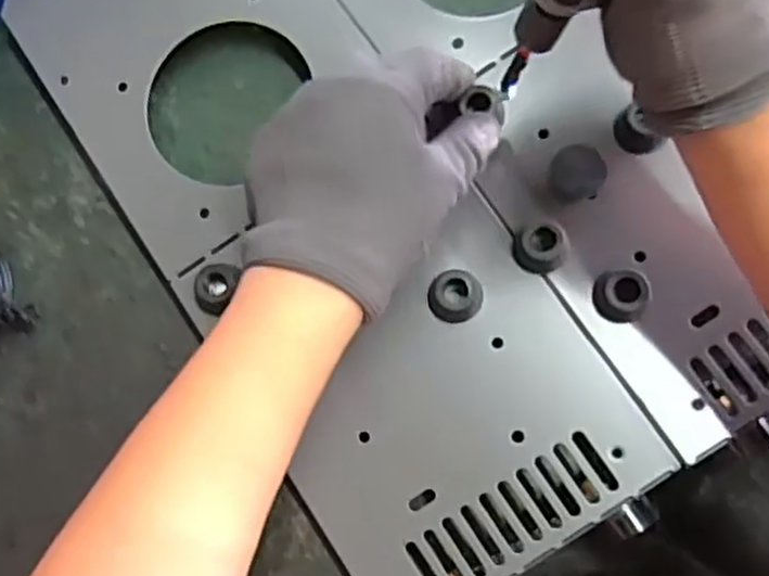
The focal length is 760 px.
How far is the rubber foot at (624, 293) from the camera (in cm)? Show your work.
Edges: (591, 296), (650, 296)
Actual span ~ 2.6 cm
Apparent span = 650 - 591 = 59 px
Depth = focal length * actual span / apparent span = 760 * 2.6 / 59 = 33.5 cm
